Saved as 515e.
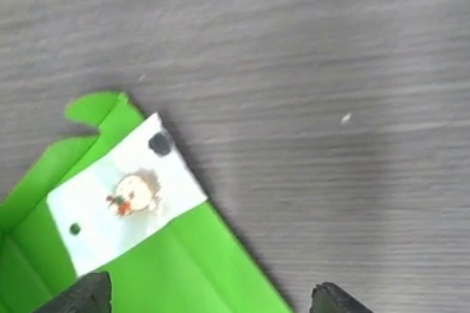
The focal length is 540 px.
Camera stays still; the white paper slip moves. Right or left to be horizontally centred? right
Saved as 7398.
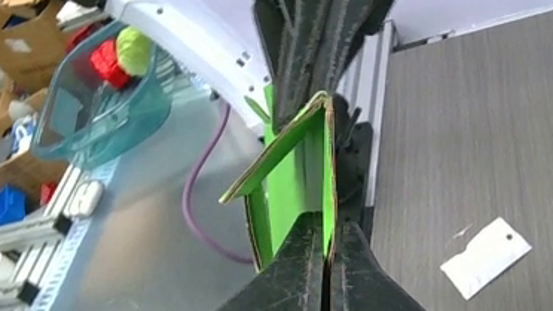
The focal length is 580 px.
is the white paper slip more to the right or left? right
